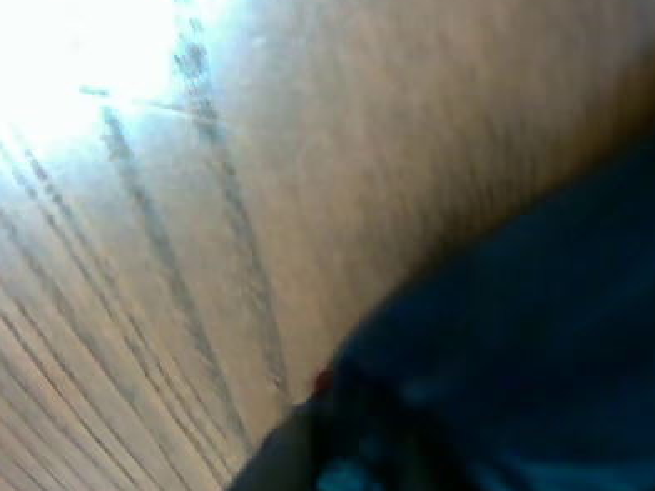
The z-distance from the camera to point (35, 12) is 0.065 m.
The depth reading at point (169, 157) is 0.075 m.
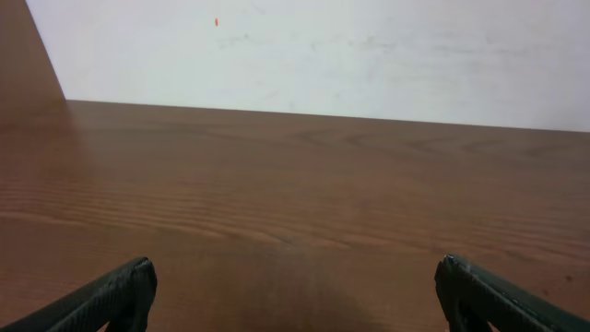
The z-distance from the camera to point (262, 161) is 0.461 m.
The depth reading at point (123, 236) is 0.324 m.
